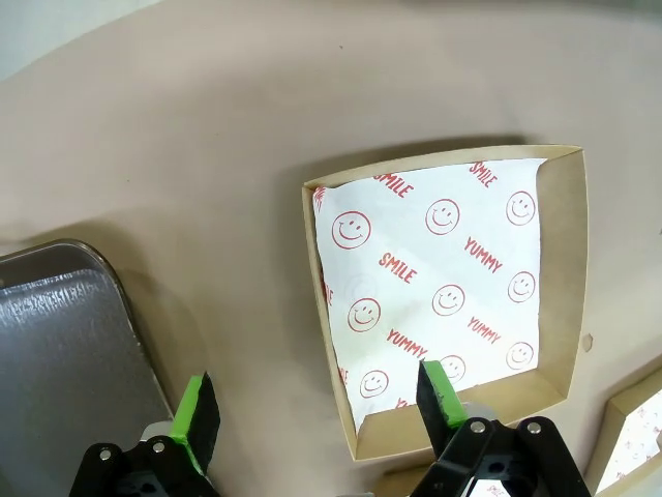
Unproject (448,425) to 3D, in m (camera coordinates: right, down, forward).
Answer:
(0.036, 0.049, 0.097)

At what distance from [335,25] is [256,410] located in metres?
0.208

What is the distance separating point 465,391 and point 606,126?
0.184 metres

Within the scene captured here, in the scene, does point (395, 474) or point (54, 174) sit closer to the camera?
point (54, 174)

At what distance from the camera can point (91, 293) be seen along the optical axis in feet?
0.578

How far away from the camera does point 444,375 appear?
12.0 centimetres

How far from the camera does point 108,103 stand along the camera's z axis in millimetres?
155

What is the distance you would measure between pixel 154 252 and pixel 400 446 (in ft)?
0.542

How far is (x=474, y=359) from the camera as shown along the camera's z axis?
20.2 cm

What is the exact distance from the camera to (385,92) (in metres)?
0.163

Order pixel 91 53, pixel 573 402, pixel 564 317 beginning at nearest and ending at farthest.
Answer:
pixel 91 53, pixel 564 317, pixel 573 402

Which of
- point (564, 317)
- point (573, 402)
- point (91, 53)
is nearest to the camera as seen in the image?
point (91, 53)

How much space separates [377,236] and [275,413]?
0.116 m

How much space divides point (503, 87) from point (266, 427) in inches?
9.05

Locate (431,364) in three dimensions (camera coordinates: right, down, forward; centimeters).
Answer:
(3.8, 3.9, 12.7)

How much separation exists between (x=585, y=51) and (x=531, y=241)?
12.3 centimetres

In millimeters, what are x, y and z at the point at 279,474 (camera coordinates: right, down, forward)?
(-29, 144, 217)

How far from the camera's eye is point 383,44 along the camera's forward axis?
0.157m

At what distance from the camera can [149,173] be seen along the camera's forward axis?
165 millimetres

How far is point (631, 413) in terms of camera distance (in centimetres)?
19.5

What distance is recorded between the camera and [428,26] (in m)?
0.155

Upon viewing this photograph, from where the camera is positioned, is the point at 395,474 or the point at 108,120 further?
the point at 395,474

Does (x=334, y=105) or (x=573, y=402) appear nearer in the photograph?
(x=334, y=105)
